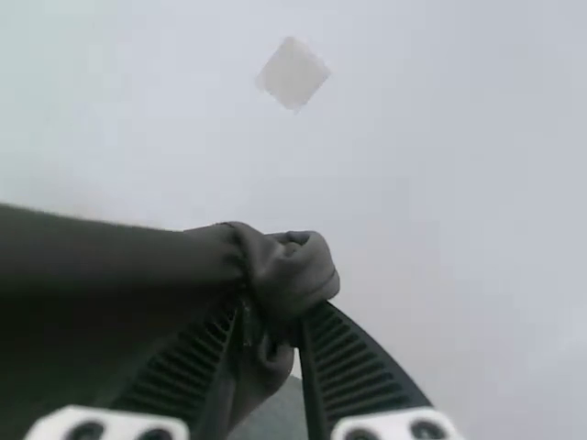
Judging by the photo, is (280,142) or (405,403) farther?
(280,142)

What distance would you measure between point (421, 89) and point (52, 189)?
0.451 m

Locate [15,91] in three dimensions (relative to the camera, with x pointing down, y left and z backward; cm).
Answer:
(-14.3, 31.3, -47.3)

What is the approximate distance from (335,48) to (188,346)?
377 millimetres

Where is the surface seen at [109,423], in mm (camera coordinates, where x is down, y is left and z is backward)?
(34, 30, -70)

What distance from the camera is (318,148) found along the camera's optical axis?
44.8cm

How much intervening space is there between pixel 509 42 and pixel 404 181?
158 millimetres

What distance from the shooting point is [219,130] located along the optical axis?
45.6 cm

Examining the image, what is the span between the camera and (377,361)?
94mm

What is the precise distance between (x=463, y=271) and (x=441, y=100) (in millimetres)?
187

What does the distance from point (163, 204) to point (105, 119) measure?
116 mm

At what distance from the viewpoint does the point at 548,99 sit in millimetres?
387

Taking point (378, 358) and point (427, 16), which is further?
point (427, 16)

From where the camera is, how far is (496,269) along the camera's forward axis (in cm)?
45.1

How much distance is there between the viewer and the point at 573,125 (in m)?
0.385

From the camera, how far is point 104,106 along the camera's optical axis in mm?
468

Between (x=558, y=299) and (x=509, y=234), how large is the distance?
93mm

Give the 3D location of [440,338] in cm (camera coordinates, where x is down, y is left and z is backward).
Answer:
(14.4, -17.8, -49.4)

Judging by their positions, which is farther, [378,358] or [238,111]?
[238,111]

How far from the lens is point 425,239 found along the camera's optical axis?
458mm

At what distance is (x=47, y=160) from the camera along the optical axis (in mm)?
508
